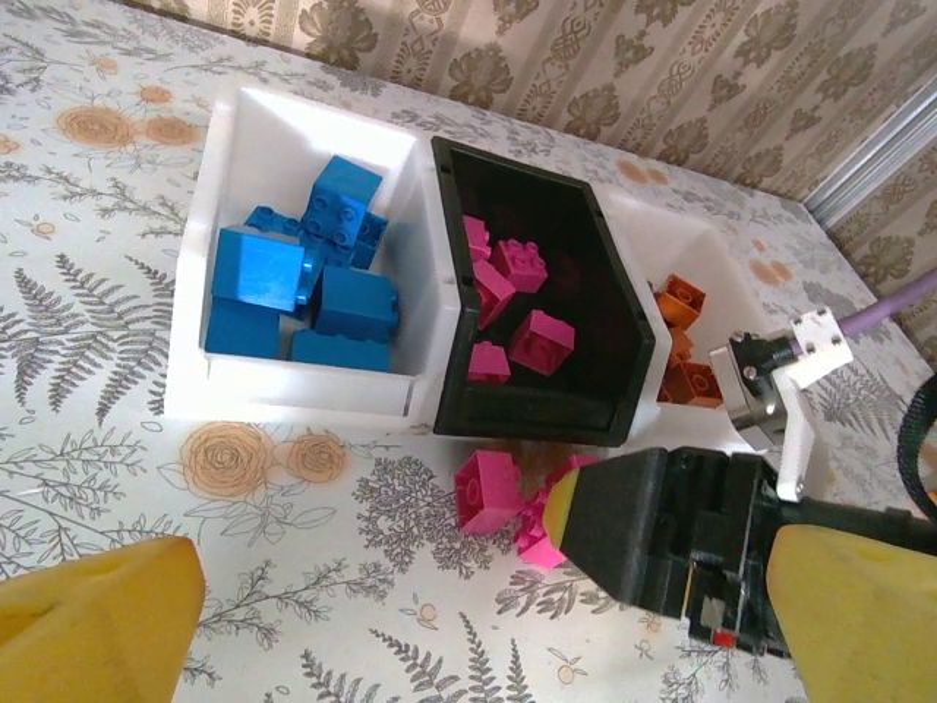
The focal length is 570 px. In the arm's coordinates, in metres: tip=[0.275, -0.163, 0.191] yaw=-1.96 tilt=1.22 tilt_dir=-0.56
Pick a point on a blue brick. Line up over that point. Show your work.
Blue brick: at (311, 347)
Going straight down, the gripper lands: below the image
Error right in the image ~ -0.028 m
Error up in the image ~ 0.150 m
Image right, in the arm's axes = (cos(yaw), sin(yaw)) = (cos(-1.96), sin(-1.96)) = (-0.379, -0.925)
Image up, in the arm's axes = (-sin(yaw), cos(yaw)) = (0.925, -0.379)
Move = error right * image right + error up * image up = -0.028 * (-0.379, -0.925) + 0.150 * (0.925, -0.379) = (0.149, -0.031) m
Target = tip + move = (0.275, -0.163) + (0.149, -0.031) = (0.424, -0.194) m
Distance to move = sqrt(0.149**2 + (-0.031)**2) = 0.152 m
Lined up to begin with (within 0.02 m)? 0.152 >= 0.02, so no
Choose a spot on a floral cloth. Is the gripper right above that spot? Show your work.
Floral cloth: at (349, 592)
Going straight down, the gripper lands: below the image
Error right in the image ~ 0.015 m
Error up in the image ~ 0.053 m
Image right, in the arm's axes = (cos(yaw), sin(yaw)) = (cos(-1.96), sin(-1.96)) = (-0.379, -0.925)
Image up, in the arm's axes = (-sin(yaw), cos(yaw)) = (0.925, -0.379)
Move = error right * image right + error up * image up = 0.015 * (-0.379, -0.925) + 0.053 * (0.925, -0.379) = (0.043, -0.034) m
Target = tip + move = (0.275, -0.163) + (0.043, -0.034) = (0.318, -0.197) m
Distance to move = sqrt(0.043**2 + (-0.034)**2) = 0.055 m
Lined up (within 0.02 m)? 0.055 >= 0.02, so no
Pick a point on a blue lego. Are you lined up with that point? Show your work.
Blue lego: at (353, 306)
Going straight down, the gripper lands: below the image
Error right in the image ~ -0.011 m
Error up in the image ~ 0.183 m
Image right, in the arm's axes = (cos(yaw), sin(yaw)) = (cos(-1.96), sin(-1.96)) = (-0.379, -0.925)
Image up, in the arm's axes = (-sin(yaw), cos(yaw)) = (0.925, -0.379)
Move = error right * image right + error up * image up = -0.011 * (-0.379, -0.925) + 0.183 * (0.925, -0.379) = (0.173, -0.059) m
Target = tip + move = (0.275, -0.163) + (0.173, -0.059) = (0.448, -0.222) m
Distance to move = sqrt(0.173**2 + (-0.059)**2) = 0.183 m
Lined up (within 0.02 m)? 0.183 >= 0.02, so no
